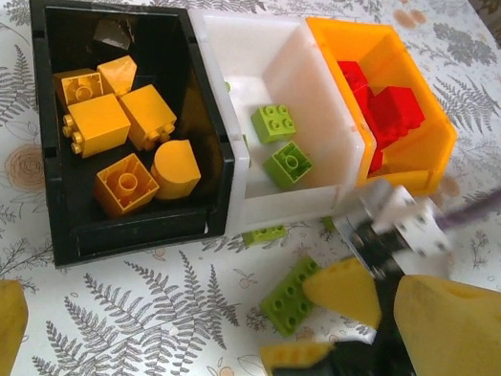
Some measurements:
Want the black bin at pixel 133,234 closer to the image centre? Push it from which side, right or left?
Left.
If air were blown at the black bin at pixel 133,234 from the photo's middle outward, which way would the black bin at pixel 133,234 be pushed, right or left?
Left.
